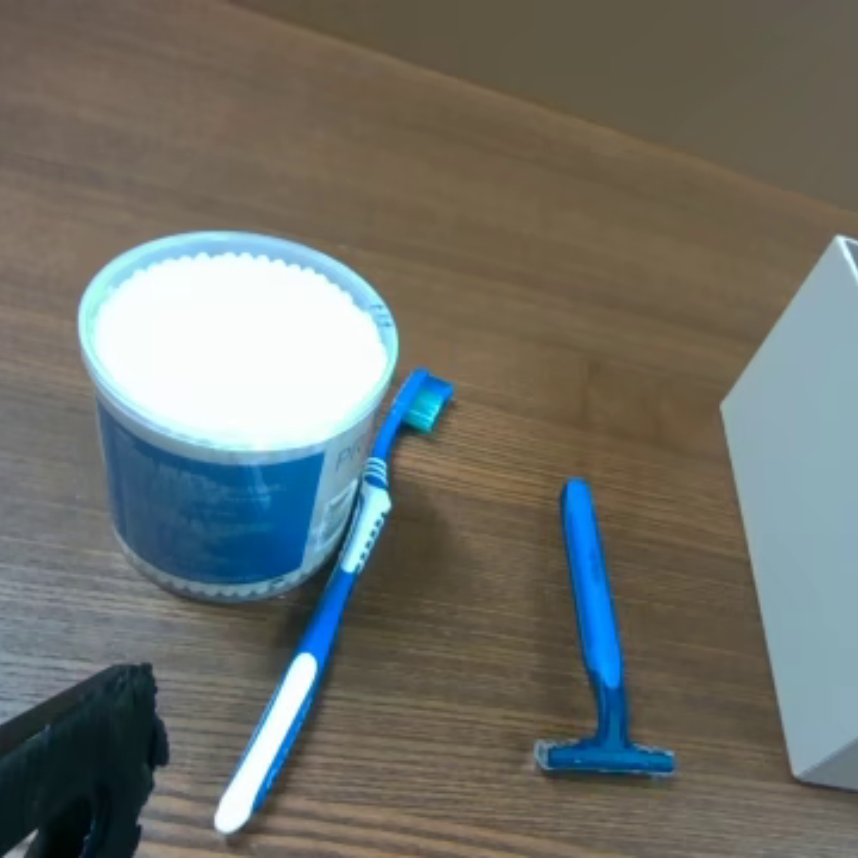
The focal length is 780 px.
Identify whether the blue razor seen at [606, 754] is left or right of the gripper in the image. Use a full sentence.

To center on the blue razor seen at [606, 754], the arm must translate right.

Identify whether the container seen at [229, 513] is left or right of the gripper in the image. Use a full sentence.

To center on the container seen at [229, 513], the arm must translate left.

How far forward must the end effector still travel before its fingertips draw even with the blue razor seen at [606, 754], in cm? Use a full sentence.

Looking down the gripper's axis, the fingertips are behind the blue razor seen at [606, 754] by 9.6 cm.

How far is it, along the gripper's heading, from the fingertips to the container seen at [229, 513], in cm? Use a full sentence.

Along the gripper's pointing direction, the container seen at [229, 513] lies ahead of the fingertips by 10.0 cm.

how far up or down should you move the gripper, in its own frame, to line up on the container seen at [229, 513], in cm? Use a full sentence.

The up/down offset of the container seen at [229, 513] from the tool axis, in the gripper frame, is 3.5 cm down.

